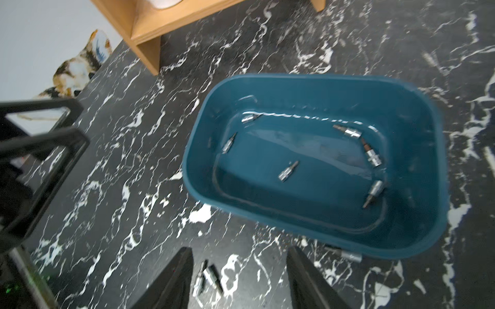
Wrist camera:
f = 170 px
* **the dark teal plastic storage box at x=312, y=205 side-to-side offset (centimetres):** 8.8 to the right
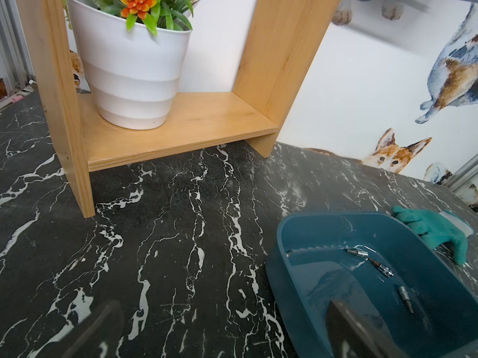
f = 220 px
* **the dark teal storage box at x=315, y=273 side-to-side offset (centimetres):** 12.3 to the right
